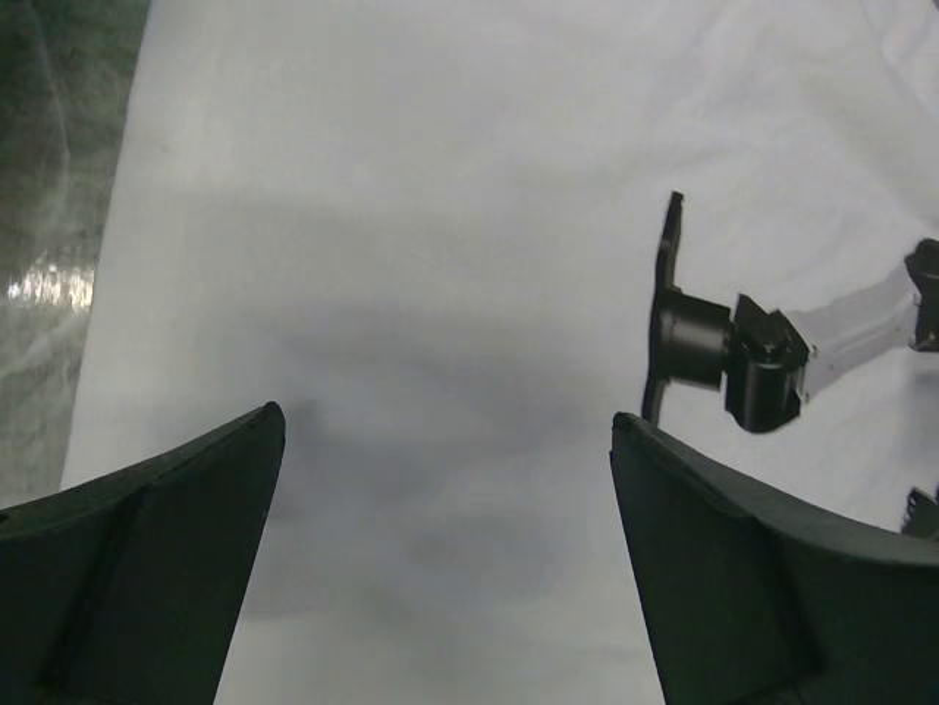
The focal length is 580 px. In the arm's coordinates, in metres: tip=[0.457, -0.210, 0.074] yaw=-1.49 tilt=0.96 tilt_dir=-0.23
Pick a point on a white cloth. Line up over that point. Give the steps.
White cloth: at (389, 209)
Where the gripper would land: (379, 406)
Offset right in the picture: about 0.001 m
Offset up in the picture: about 0.071 m
Picture right, in the arm's axes = (cos(yaw), sin(yaw)) = (cos(-1.49), sin(-1.49)) = (0.081, -0.997)
Picture up, in the arm's axes = (-sin(yaw), cos(yaw)) = (0.997, 0.081)
Move = offset right * picture right + offset up * picture up = 0.001 * (0.081, -0.997) + 0.071 * (0.997, 0.081) = (0.071, 0.005) m
New position = tip + move = (0.457, -0.210) + (0.071, 0.005) = (0.528, -0.205) m
Distance to move = sqrt(0.071^2 + 0.005^2) = 0.071 m
Lined up to begin with (within 0.02 m)? 0.071 >= 0.02, so no
